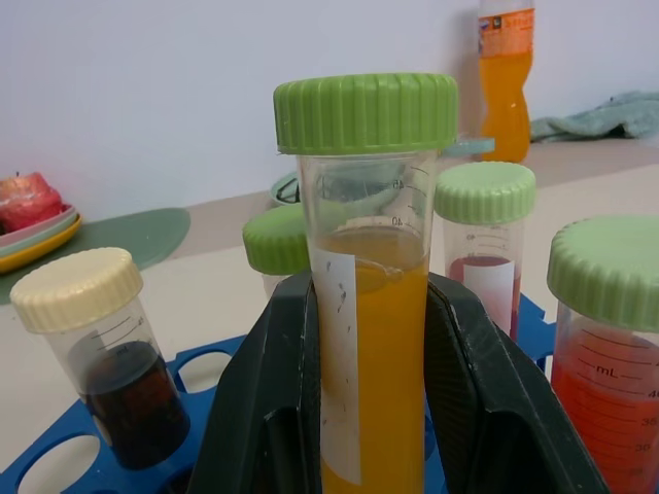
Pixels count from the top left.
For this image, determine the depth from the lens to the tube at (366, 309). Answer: Roughly 7.7 cm from the viewpoint.
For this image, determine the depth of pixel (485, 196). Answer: Roughly 12.9 cm from the viewpoint.
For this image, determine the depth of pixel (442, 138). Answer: Roughly 7.0 cm from the viewpoint.
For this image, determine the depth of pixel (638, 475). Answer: Roughly 10.2 cm from the viewpoint.
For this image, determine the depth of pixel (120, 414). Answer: Roughly 13.7 cm from the viewpoint.
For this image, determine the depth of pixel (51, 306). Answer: Roughly 11.5 cm from the viewpoint.
